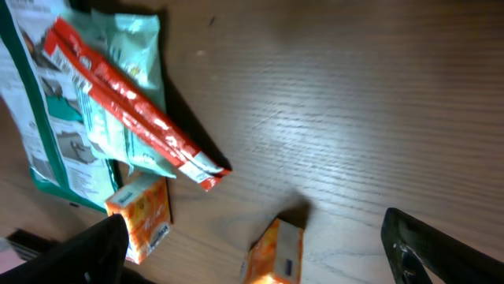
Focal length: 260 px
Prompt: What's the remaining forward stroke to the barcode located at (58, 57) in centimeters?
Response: 10.1 cm.

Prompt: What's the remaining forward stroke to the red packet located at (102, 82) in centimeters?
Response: 9.7 cm.

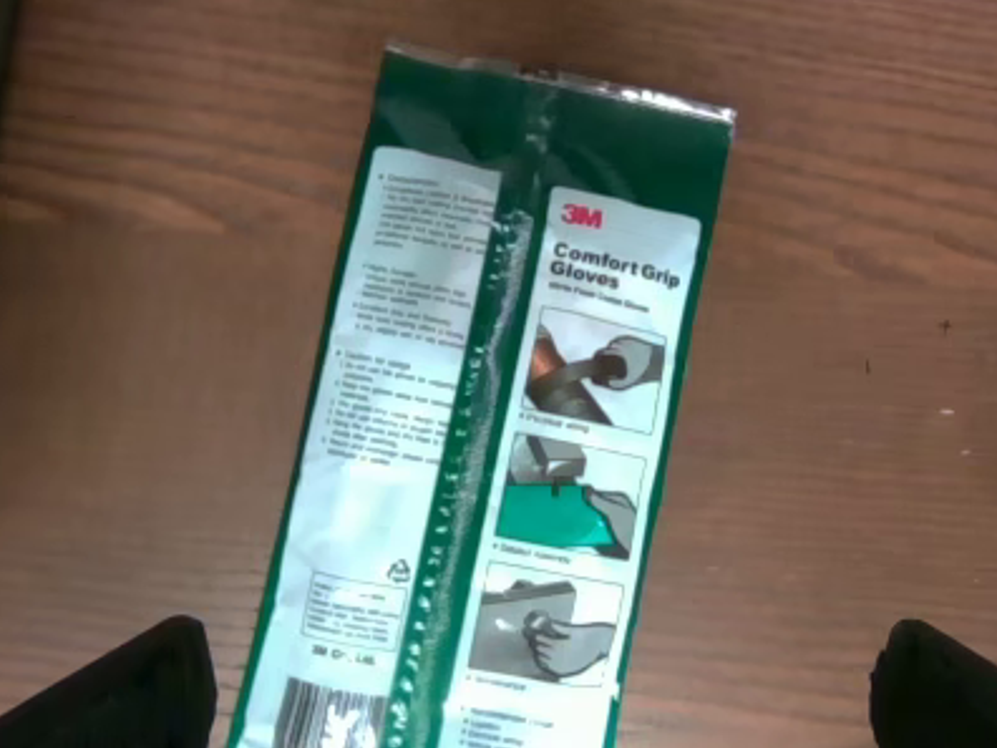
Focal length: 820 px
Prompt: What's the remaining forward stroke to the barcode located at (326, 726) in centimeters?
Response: 12.6 cm.

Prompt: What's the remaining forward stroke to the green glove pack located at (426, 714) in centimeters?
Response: 13.1 cm.

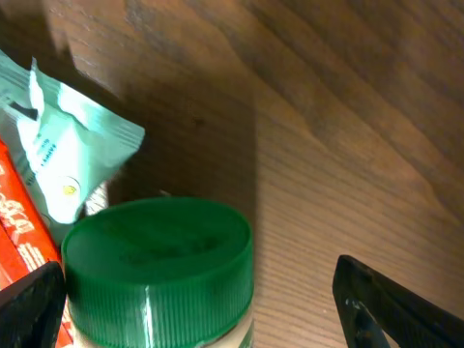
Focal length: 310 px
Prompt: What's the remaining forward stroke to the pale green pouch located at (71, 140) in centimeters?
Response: 3.6 cm.

